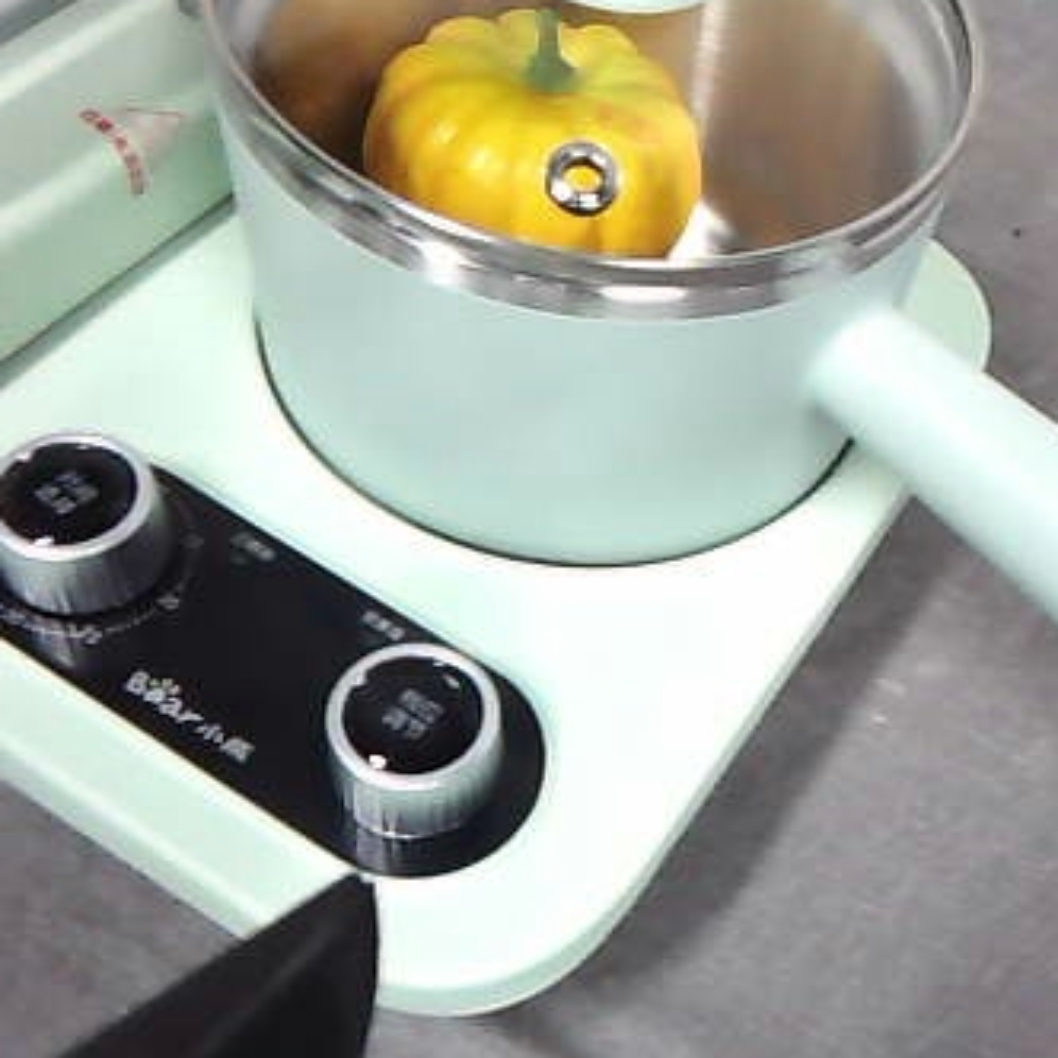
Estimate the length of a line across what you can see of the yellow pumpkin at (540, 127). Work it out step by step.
Real size ≈ 7.7 cm
Edge pixels: (377, 88), (699, 165)
Size in pixels = √((699 − 377)² + (165 − 88)²) = 331 px
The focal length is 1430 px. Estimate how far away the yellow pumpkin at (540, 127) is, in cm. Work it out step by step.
Depth = focal length × real size / size in pixels = 1430 × 7.7 / 331 = 33.3 cm
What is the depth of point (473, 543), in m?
0.326
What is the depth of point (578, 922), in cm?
27.8
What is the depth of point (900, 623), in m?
0.401
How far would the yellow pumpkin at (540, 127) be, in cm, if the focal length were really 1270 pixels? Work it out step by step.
Depth = focal length × real size / size in pixels = 1270 × 7.7 / 331 = 29.5 cm
